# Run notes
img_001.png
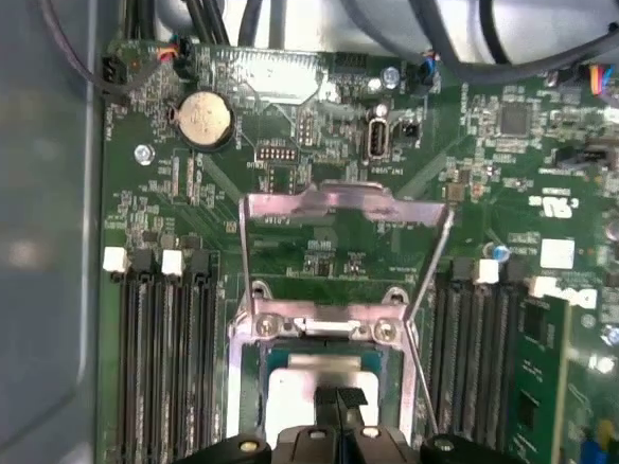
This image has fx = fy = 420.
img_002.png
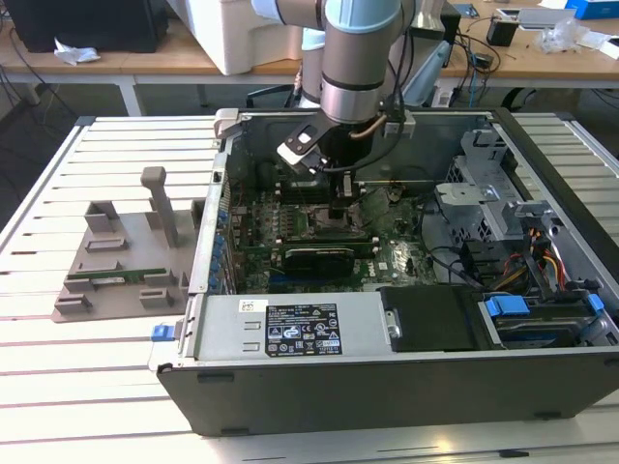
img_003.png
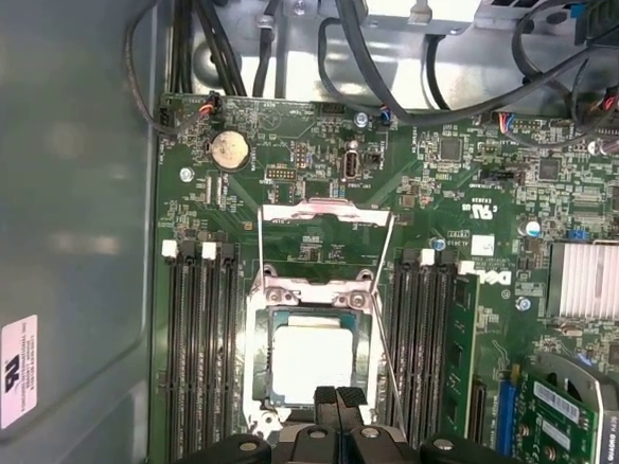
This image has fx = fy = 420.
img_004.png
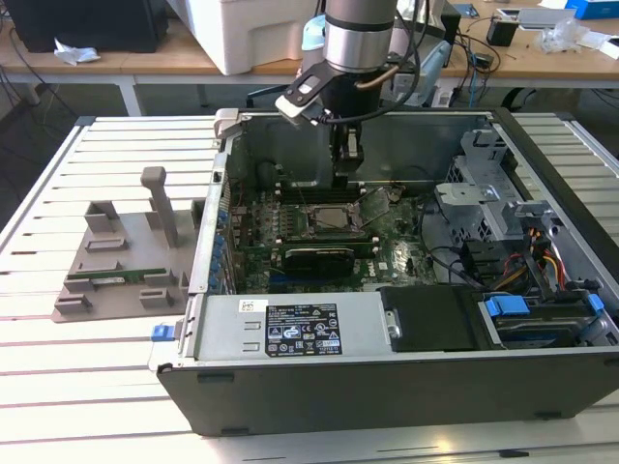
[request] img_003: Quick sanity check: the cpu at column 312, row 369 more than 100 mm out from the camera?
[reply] yep
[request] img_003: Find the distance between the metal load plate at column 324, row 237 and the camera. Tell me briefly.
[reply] 239 mm or so.
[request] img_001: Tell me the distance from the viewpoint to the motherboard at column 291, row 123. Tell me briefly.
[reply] Maybe 169 mm.
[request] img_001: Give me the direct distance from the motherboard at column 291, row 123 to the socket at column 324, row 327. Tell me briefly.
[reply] It comes to 82 mm.
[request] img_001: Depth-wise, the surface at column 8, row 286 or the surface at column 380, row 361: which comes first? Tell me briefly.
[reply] The nearer one is the surface at column 8, row 286.
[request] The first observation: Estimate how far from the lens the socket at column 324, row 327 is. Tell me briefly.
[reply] Roughly 165 mm.
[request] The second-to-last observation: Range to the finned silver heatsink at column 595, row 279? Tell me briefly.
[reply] Roughly 232 mm.
